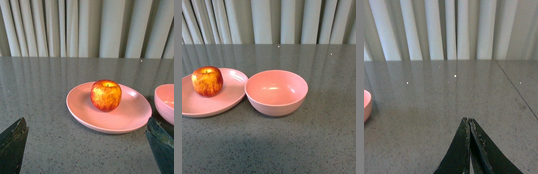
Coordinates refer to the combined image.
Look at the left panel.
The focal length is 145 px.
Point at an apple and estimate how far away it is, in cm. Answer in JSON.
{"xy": [106, 95], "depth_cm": 30.9}
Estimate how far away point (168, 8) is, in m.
0.587
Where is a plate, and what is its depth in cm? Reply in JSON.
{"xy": [125, 120], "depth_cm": 31.7}
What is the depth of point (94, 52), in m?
0.725
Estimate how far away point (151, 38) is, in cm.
67.3
